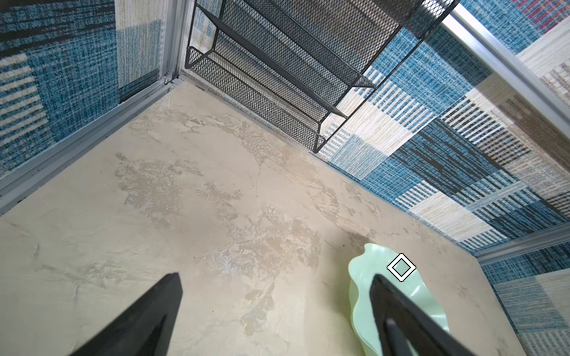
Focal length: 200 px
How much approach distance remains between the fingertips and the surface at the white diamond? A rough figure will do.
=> around 22 centimeters
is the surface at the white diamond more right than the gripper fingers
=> yes
